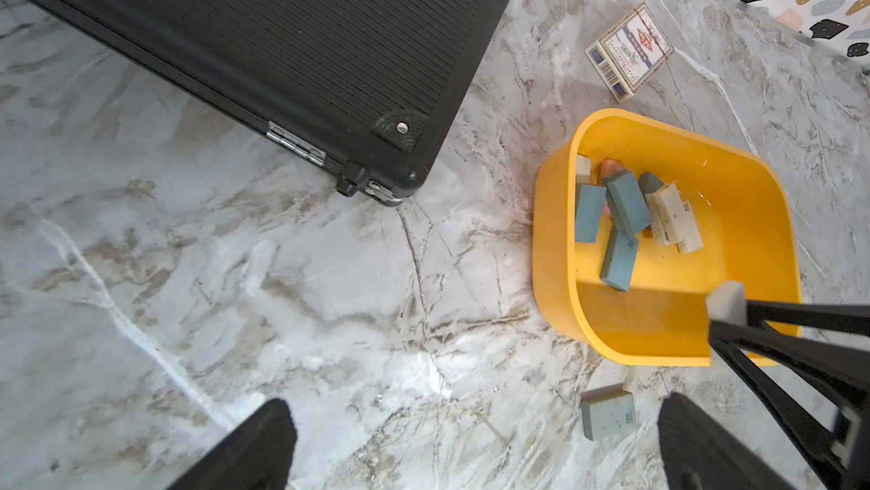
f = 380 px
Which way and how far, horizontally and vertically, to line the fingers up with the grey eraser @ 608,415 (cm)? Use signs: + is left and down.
-10.0, 18.0
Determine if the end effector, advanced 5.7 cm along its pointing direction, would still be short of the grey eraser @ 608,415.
Yes
